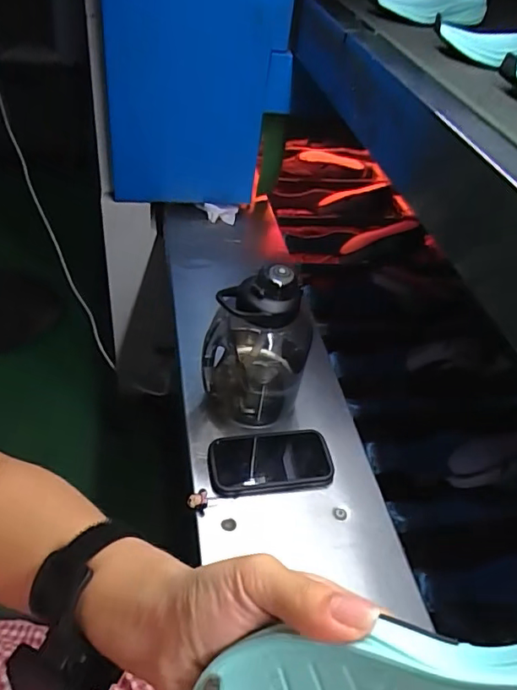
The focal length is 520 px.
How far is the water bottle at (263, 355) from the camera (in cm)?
68.9
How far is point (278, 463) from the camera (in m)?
0.671
